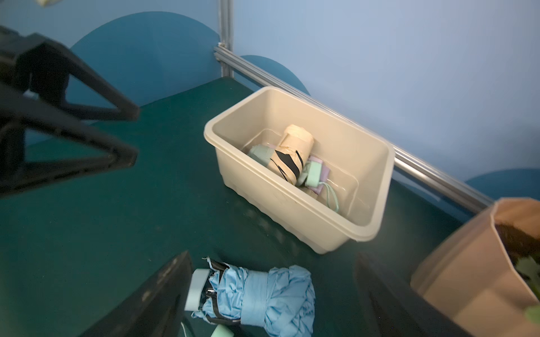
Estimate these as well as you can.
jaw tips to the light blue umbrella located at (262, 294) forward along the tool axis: 9.0 centimeters
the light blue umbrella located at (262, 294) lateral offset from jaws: left: 1.1 centimeters
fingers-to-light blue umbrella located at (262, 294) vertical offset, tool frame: down: 17.7 centimeters
